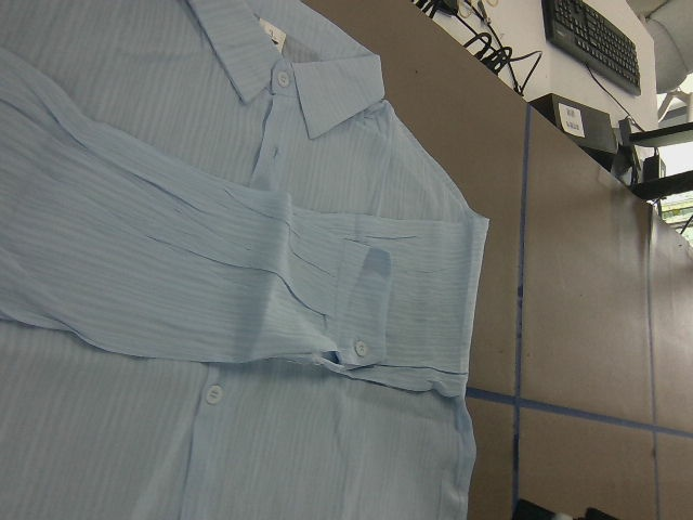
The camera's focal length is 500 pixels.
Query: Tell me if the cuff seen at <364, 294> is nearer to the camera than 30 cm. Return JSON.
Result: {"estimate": false}
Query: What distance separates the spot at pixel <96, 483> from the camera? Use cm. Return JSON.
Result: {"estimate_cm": 29.2}
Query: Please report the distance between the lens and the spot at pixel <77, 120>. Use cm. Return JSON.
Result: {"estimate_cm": 31.3}
